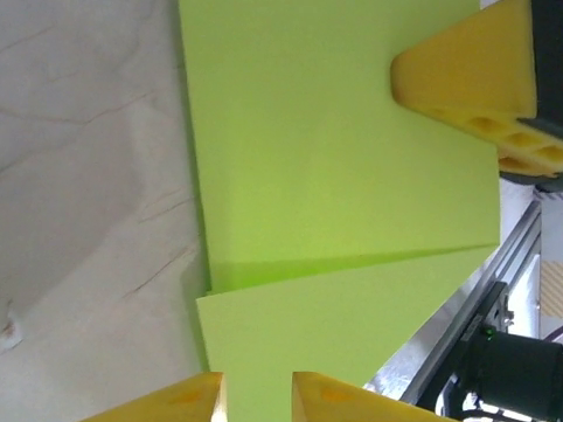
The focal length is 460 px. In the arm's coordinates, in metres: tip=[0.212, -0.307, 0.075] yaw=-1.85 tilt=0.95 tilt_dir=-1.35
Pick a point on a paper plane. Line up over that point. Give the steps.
Paper plane: pixel (333, 152)
Going straight down, the gripper lands at: (102, 343)
Error right in the image: about 0.054 m
Error up in the image: about 0.054 m
Image right, in the arm's axes = (cos(yaw), sin(yaw)) = (cos(-1.85), sin(-1.85)) = (-0.276, -0.961)
Image up, in the arm's axes = (-sin(yaw), cos(yaw)) = (0.961, -0.276)
Move = error right * image right + error up * image up = 0.054 * (-0.276, -0.961) + 0.054 * (0.961, -0.276) = (0.037, -0.067) m
Target = tip + move = (0.212, -0.307) + (0.037, -0.067) = (0.249, -0.374) m
Distance to move = sqrt(0.037^2 + (-0.067)^2) = 0.077 m
Lined up to begin with (within 0.02 m)? 0.077 >= 0.02, so no
